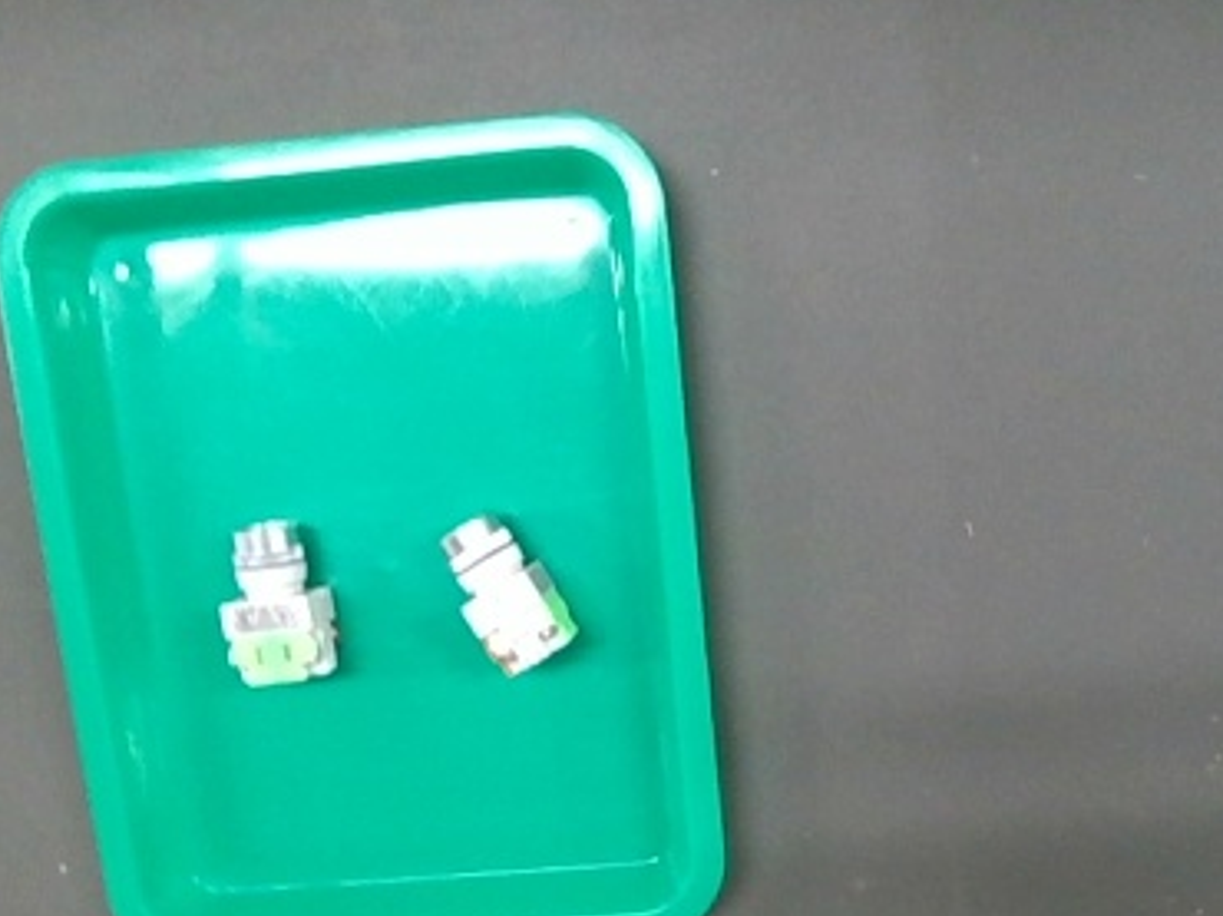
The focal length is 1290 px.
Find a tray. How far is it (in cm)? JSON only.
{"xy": [375, 338], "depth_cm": 52.3}
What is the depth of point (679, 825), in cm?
53.6
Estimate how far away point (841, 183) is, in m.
0.506
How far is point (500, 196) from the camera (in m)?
0.510
